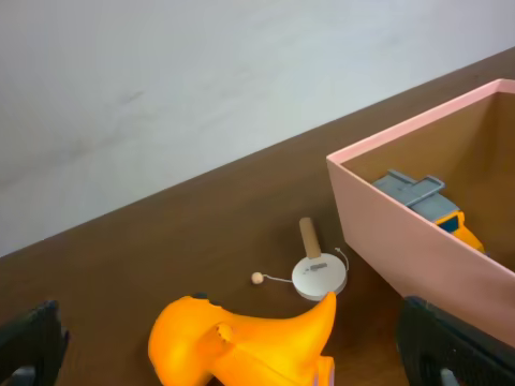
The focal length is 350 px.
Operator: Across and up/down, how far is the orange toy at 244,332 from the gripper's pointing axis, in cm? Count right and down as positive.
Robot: (0.7, 11.2)
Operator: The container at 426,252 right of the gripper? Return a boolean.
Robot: true
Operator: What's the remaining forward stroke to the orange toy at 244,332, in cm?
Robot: 9.6
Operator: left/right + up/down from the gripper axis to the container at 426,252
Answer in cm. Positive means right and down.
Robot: (12.4, 6.0)
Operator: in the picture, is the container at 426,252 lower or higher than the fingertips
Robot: higher
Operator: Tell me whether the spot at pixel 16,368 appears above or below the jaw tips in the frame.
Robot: below
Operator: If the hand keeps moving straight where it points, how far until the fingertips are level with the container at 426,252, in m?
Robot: 0.113
